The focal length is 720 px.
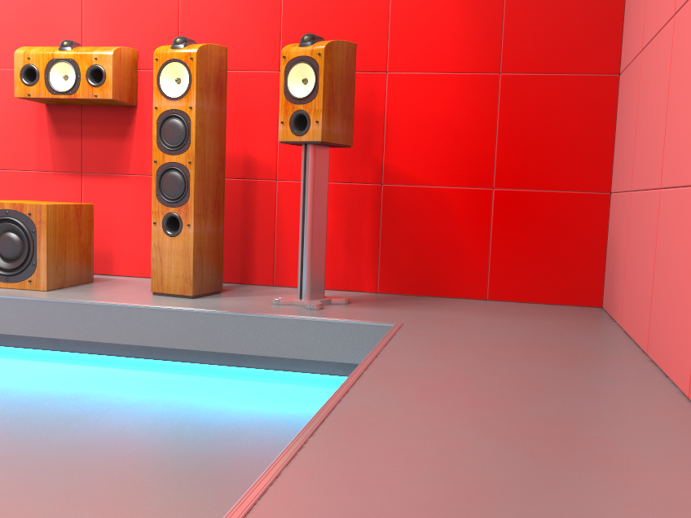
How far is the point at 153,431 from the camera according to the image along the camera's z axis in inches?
81.7

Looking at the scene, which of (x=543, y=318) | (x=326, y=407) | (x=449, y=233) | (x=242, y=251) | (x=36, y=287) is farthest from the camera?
(x=242, y=251)

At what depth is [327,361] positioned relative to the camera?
258 centimetres

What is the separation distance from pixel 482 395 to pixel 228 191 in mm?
2101

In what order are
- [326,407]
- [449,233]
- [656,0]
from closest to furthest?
[326,407], [656,0], [449,233]

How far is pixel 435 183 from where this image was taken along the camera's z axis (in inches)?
127

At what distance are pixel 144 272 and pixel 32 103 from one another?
1.01 metres

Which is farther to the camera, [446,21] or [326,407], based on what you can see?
[446,21]

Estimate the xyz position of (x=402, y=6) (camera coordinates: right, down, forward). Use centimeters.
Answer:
(26, -112, 321)

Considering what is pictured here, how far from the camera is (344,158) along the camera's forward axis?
3318mm

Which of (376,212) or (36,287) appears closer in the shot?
(36,287)

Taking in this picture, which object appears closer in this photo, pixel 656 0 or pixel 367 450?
pixel 367 450

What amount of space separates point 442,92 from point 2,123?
2202mm

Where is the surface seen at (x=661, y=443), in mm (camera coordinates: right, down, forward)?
(598, 349, 1347)

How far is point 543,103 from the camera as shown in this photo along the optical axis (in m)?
3.11

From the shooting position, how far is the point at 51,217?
301 cm

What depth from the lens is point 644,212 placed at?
91.8 inches

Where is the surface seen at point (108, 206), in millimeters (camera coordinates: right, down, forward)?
(-1161, -258, 3587)

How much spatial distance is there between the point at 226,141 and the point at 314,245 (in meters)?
0.86

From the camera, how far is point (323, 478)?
3.70 ft

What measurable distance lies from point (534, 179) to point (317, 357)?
4.23 ft

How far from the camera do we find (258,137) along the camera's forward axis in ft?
11.1

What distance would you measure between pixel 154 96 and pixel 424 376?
5.83 feet
